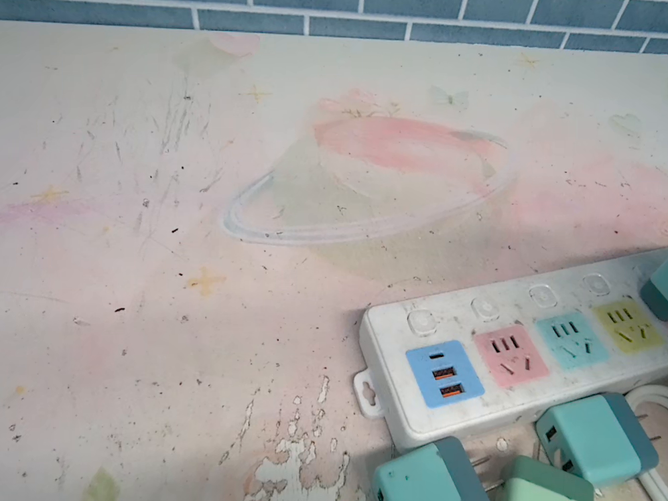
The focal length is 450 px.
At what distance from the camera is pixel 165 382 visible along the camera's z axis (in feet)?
0.846

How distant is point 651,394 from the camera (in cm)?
25.9

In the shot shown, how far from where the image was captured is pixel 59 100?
436mm

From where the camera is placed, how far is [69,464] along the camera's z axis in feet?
0.738

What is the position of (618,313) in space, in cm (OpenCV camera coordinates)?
(18.2, 3.8, 27.1)

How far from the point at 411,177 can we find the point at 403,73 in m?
0.172

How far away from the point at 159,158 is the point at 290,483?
274mm

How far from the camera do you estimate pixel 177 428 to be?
23.9 centimetres

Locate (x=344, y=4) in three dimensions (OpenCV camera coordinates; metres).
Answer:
(0.015, -0.266, 0.579)

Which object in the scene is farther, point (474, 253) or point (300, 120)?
point (300, 120)

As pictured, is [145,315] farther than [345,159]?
No

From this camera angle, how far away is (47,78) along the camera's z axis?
0.454m

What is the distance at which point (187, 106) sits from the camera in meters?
0.443

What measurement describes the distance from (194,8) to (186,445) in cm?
48.7

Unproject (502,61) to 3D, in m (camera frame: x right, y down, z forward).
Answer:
(0.204, -0.206, 0.562)

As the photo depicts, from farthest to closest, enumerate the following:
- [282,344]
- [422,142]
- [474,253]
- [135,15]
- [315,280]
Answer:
1. [135,15]
2. [422,142]
3. [474,253]
4. [315,280]
5. [282,344]

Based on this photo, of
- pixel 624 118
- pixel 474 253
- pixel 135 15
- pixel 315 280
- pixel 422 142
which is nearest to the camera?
pixel 315 280

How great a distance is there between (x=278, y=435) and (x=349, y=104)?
0.325 metres

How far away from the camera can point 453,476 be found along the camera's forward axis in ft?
0.658

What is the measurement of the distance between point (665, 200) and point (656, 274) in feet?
0.613

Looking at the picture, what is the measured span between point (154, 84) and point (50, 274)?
0.730 feet

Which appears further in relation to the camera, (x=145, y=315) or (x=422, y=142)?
(x=422, y=142)

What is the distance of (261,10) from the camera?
22.64 inches
